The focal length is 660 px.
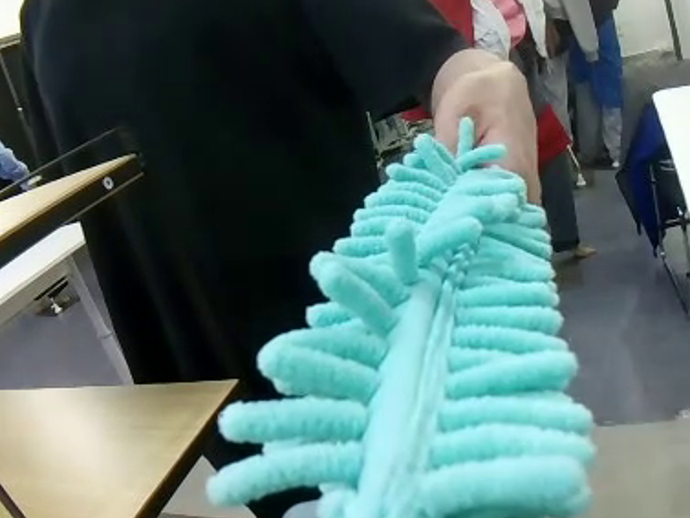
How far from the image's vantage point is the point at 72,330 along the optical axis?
3.552 meters

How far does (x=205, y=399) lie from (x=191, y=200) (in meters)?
0.231

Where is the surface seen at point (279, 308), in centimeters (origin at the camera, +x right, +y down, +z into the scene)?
(-6.7, 5.0, 66.1)

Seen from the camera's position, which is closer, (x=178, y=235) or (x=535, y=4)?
(x=178, y=235)

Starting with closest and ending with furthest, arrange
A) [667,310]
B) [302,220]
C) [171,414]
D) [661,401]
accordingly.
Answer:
[171,414]
[302,220]
[661,401]
[667,310]

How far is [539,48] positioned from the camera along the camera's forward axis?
2332 millimetres

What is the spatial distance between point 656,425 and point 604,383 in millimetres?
253

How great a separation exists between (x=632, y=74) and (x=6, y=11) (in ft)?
22.840

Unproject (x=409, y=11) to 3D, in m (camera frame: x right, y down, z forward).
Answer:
(0.052, -0.212, 0.536)

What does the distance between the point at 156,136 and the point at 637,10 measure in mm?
5311

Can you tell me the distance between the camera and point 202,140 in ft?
1.981

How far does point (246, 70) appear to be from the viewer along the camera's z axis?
0.582 meters

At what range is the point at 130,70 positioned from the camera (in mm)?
594

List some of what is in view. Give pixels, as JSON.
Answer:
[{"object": "teal fluffy duster", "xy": [423, 405]}]

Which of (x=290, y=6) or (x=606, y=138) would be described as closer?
(x=290, y=6)

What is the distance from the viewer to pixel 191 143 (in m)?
0.606

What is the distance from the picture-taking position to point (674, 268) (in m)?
2.185

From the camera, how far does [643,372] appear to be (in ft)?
5.789
